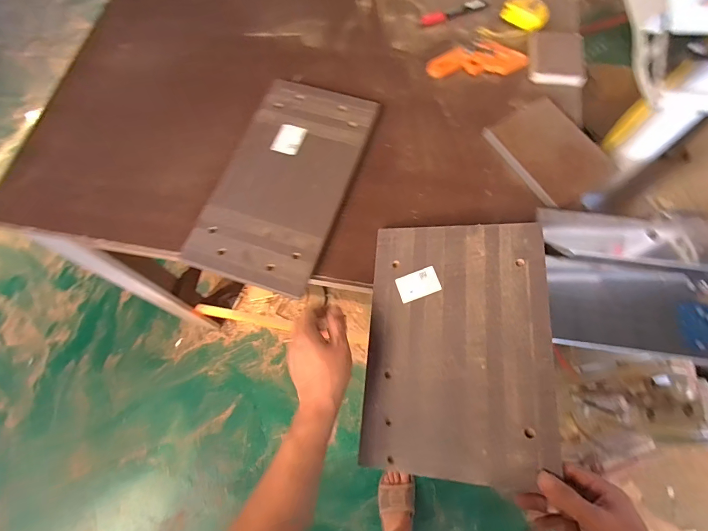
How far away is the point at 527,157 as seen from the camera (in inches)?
26.33

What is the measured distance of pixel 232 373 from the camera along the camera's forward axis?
1339mm

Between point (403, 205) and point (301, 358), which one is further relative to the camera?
point (403, 205)

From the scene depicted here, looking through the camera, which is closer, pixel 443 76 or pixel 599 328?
pixel 599 328

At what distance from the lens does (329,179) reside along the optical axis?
67.5 centimetres

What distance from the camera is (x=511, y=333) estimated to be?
0.508 m

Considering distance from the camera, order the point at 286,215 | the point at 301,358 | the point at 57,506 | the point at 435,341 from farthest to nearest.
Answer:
the point at 57,506, the point at 286,215, the point at 435,341, the point at 301,358

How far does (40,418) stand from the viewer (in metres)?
1.318

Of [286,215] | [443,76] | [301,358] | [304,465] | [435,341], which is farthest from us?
[443,76]

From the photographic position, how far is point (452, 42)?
0.785 meters

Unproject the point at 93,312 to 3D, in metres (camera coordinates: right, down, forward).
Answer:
(-0.992, 0.179, 1.463)

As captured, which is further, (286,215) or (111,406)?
(111,406)

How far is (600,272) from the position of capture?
22.77 inches

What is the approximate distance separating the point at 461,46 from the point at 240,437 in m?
1.284

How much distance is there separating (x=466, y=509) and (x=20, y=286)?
6.373 ft

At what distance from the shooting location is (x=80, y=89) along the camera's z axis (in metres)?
0.779

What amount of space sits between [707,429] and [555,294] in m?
0.276

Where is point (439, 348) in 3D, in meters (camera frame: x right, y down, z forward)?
(0.117, 0.115, 0.527)

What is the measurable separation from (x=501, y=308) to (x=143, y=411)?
131.3 cm

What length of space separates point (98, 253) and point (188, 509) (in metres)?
0.912

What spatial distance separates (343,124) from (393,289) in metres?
0.331

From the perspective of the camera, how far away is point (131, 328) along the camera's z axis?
4.731 feet

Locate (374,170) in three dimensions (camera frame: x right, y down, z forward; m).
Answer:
(0.035, -0.166, 0.671)
